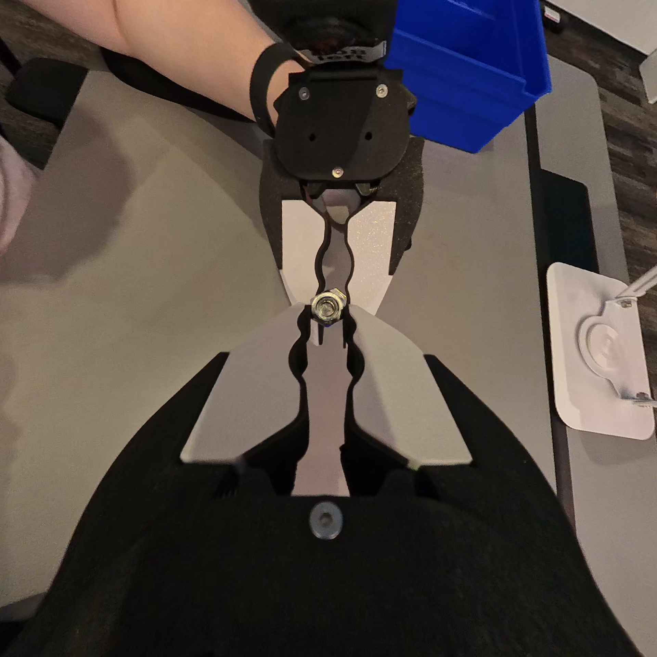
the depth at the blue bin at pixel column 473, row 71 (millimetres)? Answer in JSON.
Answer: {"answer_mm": 293}
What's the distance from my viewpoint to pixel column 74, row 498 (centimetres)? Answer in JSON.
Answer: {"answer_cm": 21.2}
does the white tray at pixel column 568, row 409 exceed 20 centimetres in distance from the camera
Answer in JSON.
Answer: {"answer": true}
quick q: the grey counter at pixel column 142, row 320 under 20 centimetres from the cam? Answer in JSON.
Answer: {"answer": false}
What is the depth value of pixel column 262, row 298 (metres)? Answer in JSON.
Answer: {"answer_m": 0.283}
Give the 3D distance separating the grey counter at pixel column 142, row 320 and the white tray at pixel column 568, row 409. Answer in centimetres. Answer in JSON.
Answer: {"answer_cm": 48.9}
